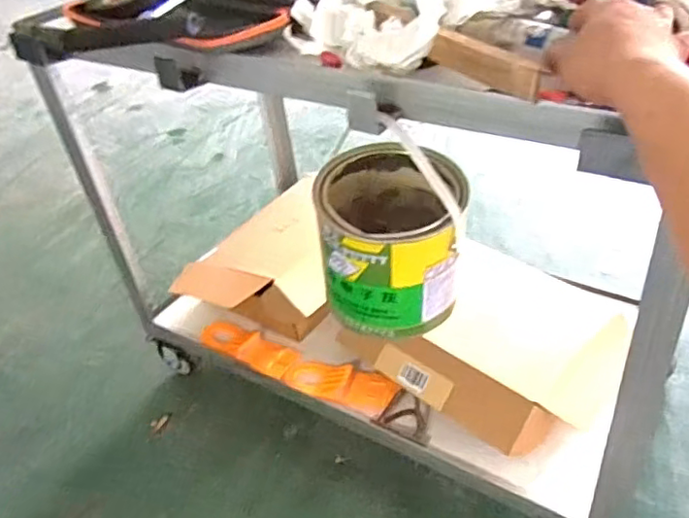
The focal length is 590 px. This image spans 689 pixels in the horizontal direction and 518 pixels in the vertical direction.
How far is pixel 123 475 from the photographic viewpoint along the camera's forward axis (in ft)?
3.54

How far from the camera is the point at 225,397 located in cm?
118.7

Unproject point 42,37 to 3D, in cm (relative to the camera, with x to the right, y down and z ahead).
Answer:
(-41.9, -31.0, 86.6)

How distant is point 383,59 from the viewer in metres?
0.58

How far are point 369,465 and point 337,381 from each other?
16.1cm

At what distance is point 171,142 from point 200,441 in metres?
1.28

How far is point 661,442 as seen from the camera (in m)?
0.94

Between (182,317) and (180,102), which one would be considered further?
(180,102)

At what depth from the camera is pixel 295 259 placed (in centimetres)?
107.8

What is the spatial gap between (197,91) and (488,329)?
1706 mm

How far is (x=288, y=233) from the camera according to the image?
1172mm

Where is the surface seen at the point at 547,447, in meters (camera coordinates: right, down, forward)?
(0.291, 0.268, 0.829)

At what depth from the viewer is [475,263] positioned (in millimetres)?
1038

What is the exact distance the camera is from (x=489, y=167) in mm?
1688

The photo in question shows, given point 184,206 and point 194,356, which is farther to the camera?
point 184,206

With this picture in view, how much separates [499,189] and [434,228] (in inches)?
43.59

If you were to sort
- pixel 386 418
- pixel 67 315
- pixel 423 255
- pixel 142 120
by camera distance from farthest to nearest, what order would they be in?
pixel 142 120 → pixel 67 315 → pixel 386 418 → pixel 423 255

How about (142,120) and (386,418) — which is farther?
(142,120)

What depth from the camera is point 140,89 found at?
245.8 cm

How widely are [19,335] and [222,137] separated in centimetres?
93.1

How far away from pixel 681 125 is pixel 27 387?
4.449 feet

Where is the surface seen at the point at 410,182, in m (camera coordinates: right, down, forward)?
(0.080, -0.092, 0.703)

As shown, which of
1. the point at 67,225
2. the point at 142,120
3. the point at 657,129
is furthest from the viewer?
the point at 142,120
